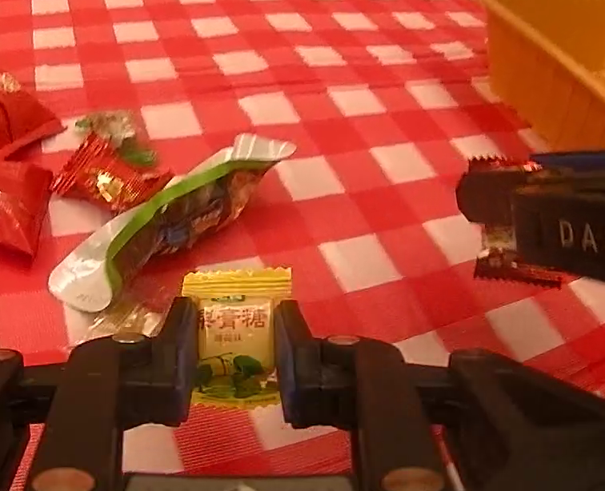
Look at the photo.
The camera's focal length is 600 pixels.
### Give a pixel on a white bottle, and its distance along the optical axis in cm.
No white bottle in view

### Distance between the long green-edged snack bag at (174,222) and the spot at pixel (178,409) please
13.1 centimeters

### Report the point-to-point distance between the spot at pixel (169,190) and the spot at pixel (344,182).
10.2 centimeters

### Depth to the yellow candy, please.
14.0 centimeters

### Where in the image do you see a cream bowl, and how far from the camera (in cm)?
Not in view

### Give a pixel on a small red-gold candy, and its distance along the optical axis in cm.
(106,180), 24.0 centimeters

### Compare the depth of the spot at pixel (448,175) and the spot at pixel (9,137); which is closer to the camera?
The spot at pixel (9,137)

